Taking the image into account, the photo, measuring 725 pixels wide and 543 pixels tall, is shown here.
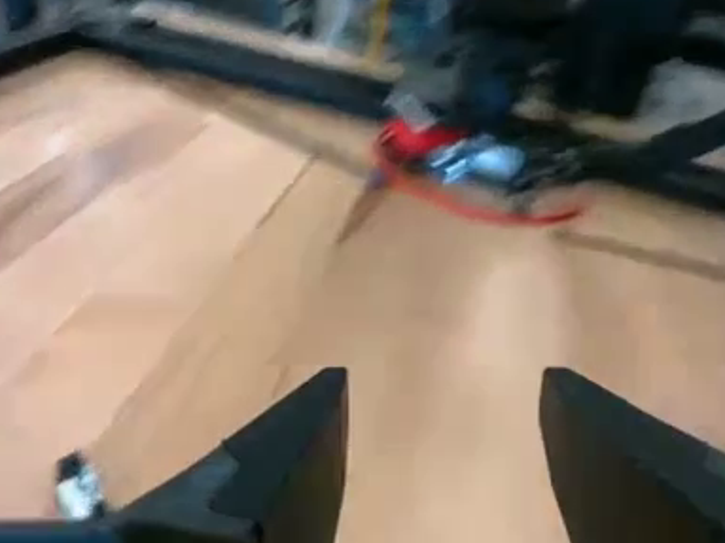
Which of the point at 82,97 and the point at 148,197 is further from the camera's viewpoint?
the point at 82,97

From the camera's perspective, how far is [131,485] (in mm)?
213

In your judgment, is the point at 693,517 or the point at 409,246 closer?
the point at 693,517

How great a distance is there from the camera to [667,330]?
1.144ft

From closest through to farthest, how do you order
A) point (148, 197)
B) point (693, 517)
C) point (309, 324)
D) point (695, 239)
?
point (693, 517) < point (309, 324) < point (148, 197) < point (695, 239)

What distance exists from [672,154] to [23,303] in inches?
18.39

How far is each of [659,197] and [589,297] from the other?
20.1 cm

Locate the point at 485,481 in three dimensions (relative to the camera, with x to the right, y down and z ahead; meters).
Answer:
(0.049, 0.083, 0.238)

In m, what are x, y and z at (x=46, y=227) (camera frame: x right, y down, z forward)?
(-0.166, -0.023, 0.330)

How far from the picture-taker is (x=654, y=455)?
7.0 centimetres

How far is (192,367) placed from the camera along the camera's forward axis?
264 millimetres

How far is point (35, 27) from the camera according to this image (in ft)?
1.764

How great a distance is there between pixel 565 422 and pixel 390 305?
0.766ft

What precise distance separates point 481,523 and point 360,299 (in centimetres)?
13.6

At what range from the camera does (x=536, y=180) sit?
1.495 ft

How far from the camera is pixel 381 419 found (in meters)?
0.257

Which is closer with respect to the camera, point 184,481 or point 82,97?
point 184,481

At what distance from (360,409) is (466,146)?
0.260m

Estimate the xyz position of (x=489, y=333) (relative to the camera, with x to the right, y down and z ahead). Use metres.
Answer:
(0.067, 0.033, 0.319)

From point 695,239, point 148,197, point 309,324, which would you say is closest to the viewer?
point 309,324

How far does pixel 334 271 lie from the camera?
0.342 metres

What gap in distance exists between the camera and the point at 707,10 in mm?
826

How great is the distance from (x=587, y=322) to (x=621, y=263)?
85 mm
